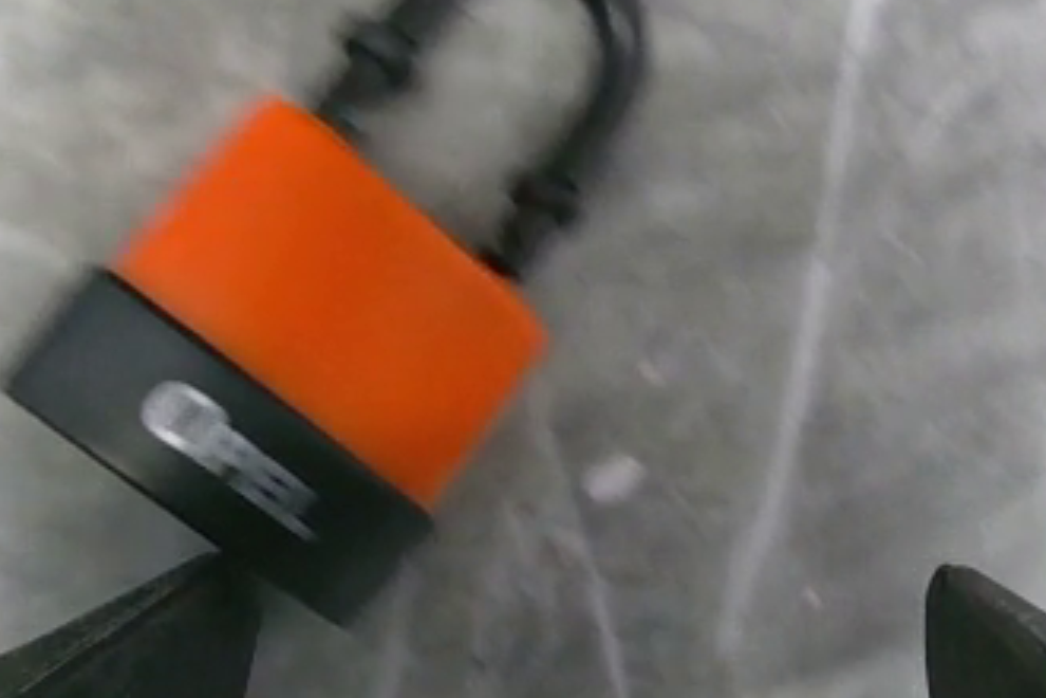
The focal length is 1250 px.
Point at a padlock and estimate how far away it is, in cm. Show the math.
Location: (296, 353)
Edges: (241, 122), (546, 339)
Span in the image = √((546 - 241)² + (339 - 122)²) = 374 px
True span ≈ 4.0 cm
Depth = focal length · true span / span in the image = 1250 · 4.0 / 374 = 13.4 cm
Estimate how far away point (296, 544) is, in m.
0.131
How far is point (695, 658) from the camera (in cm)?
18.1
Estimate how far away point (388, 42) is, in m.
0.143
